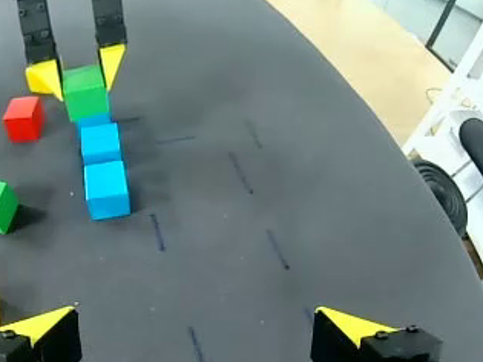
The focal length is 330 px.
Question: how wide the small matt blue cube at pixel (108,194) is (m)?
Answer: The breadth of the small matt blue cube at pixel (108,194) is about 0.028 m.

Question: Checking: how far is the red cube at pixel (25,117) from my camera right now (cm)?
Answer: The z-distance from the camera to the red cube at pixel (25,117) is 24.7 cm.

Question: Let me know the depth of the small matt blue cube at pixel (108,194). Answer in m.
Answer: Seen from the camera, the small matt blue cube at pixel (108,194) lies at a depth of 0.216 m.

